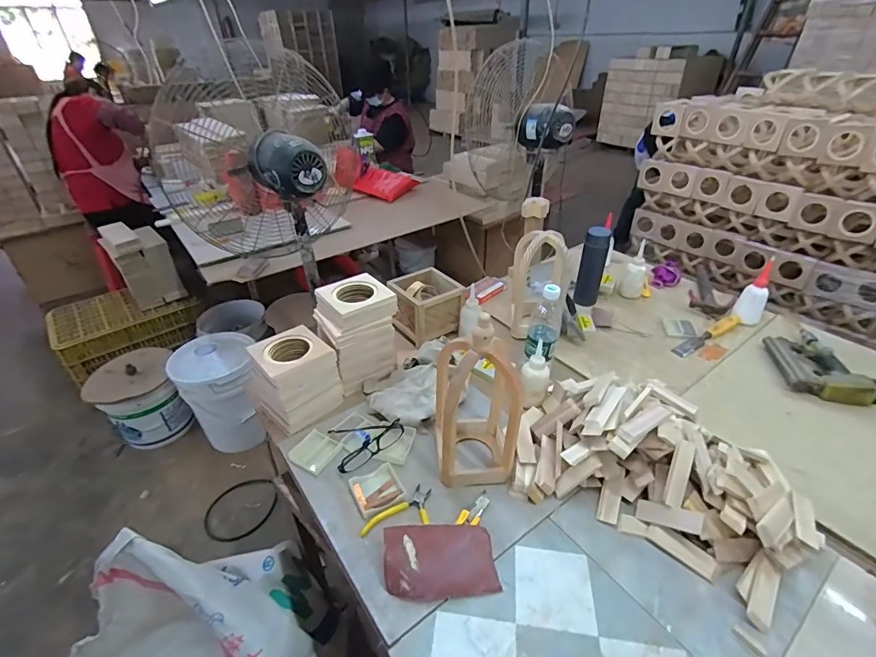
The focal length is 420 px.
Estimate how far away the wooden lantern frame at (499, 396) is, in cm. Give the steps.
Edge pixels: (482, 312), (482, 485)
True size ≈ 28.0 cm
Apparent size = 485 − 312 = 173 px
Distance from the camera = focal length × true size / apparent size = 420 × 28.0 / 173 = 68.0 cm
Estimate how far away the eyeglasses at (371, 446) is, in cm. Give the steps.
Edge pixels: (330, 434), (398, 419)
True size ≈ 12.9 cm
Apparent size = √((398 − 330)² + (434 − 419)²) = 70 px
Distance from the camera = focal length × true size / apparent size = 420 × 12.9 / 70 = 77.4 cm
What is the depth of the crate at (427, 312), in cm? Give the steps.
Edge pixels: (388, 287), (467, 288)
True size ≈ 19.8 cm
Apparent size = √((467 − 388)² + (288 − 287)²) = 79 px
Distance from the camera = focal length × true size / apparent size = 420 × 19.8 / 79 = 105.3 cm
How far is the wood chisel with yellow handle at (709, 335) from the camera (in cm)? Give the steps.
Edge pixels: (675, 354), (738, 317)
True size ≈ 18.2 cm
Apparent size = √((738 − 675)² + (354 − 317)²) = 73 px
Distance from the camera = focal length × true size / apparent size = 420 × 18.2 / 73 = 104.7 cm
